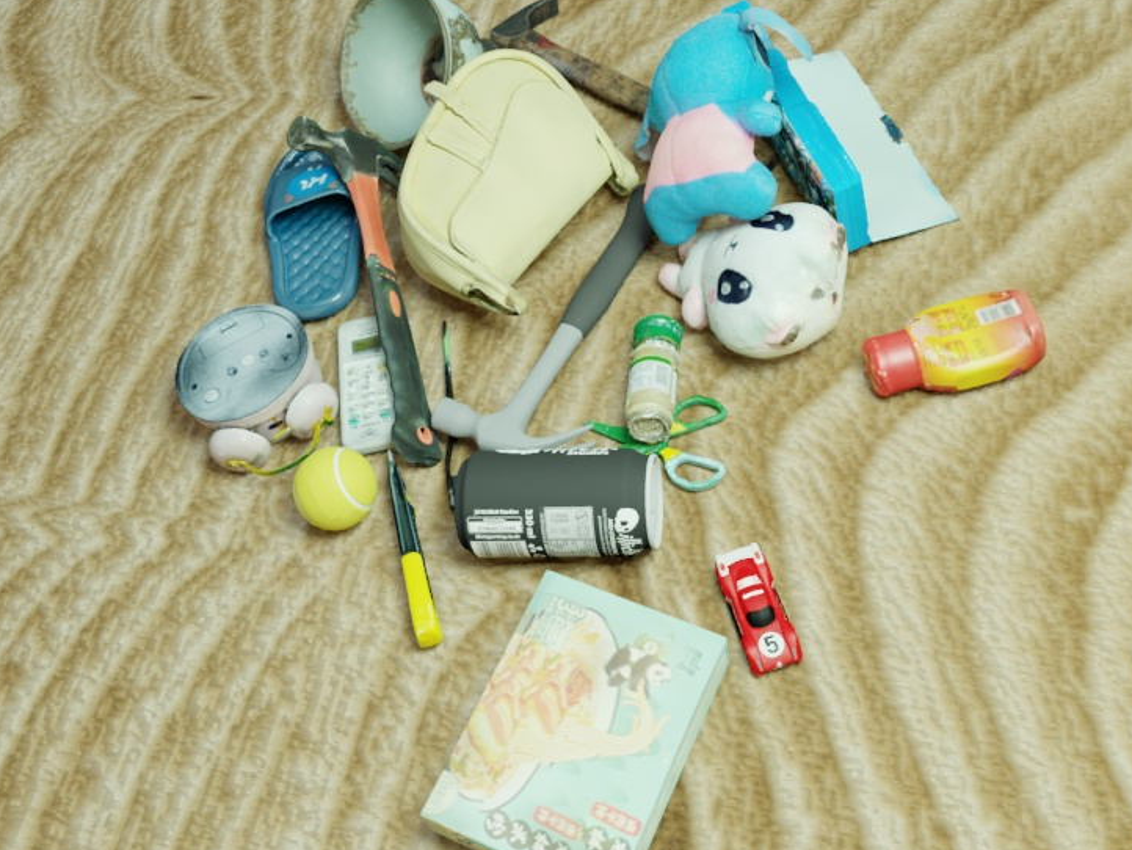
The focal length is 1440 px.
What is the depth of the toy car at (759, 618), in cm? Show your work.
Edge pixels: (736, 549), (779, 668)
Real size across the line of sight ≈ 9.0 cm
Apparent size = √((779 − 736)² + (668 − 549)²) = 127 px
Depth = focal length × real size / apparent size = 1440 × 9.0 / 127 = 102.0 cm
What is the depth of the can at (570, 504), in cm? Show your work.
Edge pixels: (452, 508), (663, 504)
Real size across the line of sight ≈ 15.8 cm
Apparent size = √((663 − 452)² + (508 − 504)²) = 211 px
Depth = focal length × real size / apparent size = 1440 × 15.8 / 211 = 107.8 cm
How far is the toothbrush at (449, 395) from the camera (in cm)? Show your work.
Edge pixels: (447, 322), (450, 510)
Real size across the line of sight ≈ 15.5 cm
Apparent size = √((450 − 447)² + (510 − 322)²) = 188 px
Depth = focal length × real size / apparent size = 1440 × 15.5 / 188 = 118.7 cm
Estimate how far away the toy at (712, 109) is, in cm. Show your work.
Edge pixels: (744, 1), (684, 244)
Real size across the line of sight ≈ 20.7 cm
Apparent size = √((744 − 684)² + (244 − 1)²) = 250 px
Depth = focal length × real size / apparent size = 1440 × 20.7 / 250 = 119.2 cm
